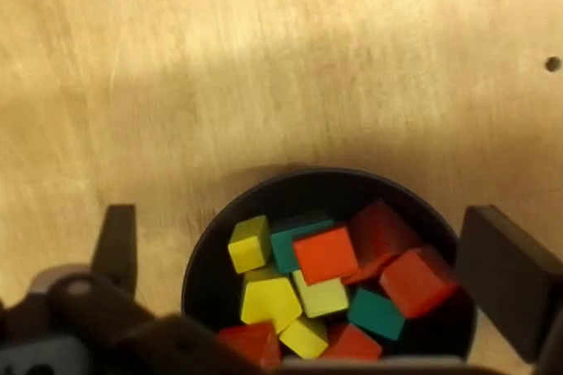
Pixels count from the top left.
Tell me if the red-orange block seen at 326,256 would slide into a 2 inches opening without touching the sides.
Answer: Yep
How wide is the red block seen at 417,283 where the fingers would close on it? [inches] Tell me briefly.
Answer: About 1.5 inches, judging by the image.
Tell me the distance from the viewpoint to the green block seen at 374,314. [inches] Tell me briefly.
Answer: Roughly 14.8 inches from the viewpoint.
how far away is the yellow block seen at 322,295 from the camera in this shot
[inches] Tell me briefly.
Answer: I'd say 15.1 inches.
